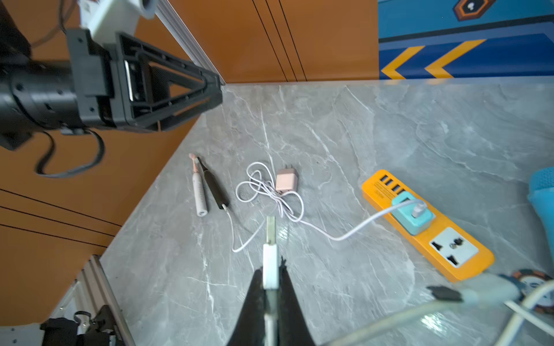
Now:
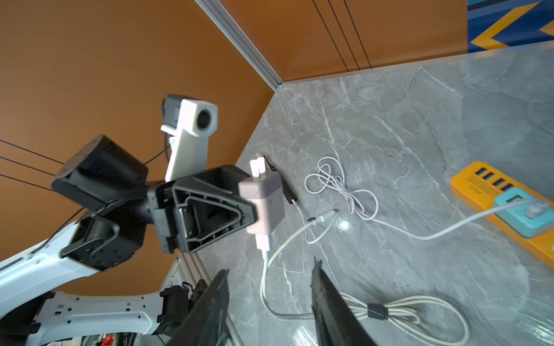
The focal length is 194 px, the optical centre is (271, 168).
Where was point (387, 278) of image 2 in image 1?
[307, 282]
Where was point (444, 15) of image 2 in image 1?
[362, 43]
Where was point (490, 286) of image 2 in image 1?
[387, 281]
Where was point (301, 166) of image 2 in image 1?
[236, 169]
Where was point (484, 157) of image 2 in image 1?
[387, 166]
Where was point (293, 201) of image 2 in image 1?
[223, 207]
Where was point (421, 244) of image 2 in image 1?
[338, 246]
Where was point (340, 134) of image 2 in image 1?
[275, 140]
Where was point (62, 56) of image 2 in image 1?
out of view
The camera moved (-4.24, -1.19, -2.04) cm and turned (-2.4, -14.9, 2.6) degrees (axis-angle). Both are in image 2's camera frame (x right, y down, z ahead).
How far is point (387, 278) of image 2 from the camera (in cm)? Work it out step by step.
Match in image 1: (307, 282)
Lens distortion: small, but non-square pixels can throw off triangulation
Estimated depth ≈ 31.8 cm
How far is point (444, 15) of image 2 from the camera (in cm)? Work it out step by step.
Match in image 1: (362, 43)
Lens distortion: small, but non-square pixels can throw off triangulation
Estimated depth ≈ 37.2 cm
